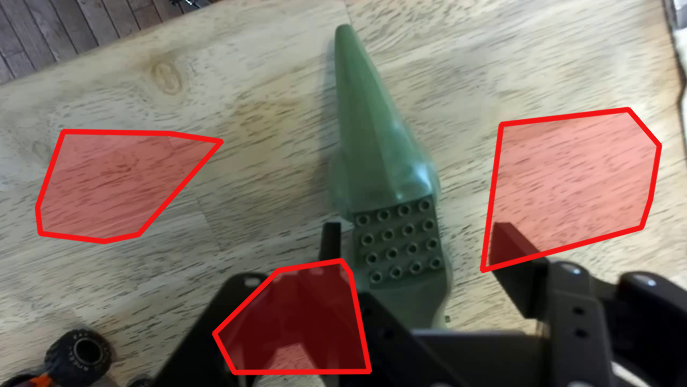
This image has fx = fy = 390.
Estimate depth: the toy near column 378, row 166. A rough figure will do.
About 15 centimeters.
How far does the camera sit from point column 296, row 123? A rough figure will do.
About 19 centimeters.
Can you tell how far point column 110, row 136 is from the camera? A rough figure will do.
About 18 centimeters.
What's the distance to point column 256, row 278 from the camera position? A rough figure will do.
About 12 centimeters.
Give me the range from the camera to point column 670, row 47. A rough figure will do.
About 19 centimeters.
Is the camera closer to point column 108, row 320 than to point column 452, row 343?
No.
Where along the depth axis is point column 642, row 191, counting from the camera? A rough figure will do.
About 21 centimeters.
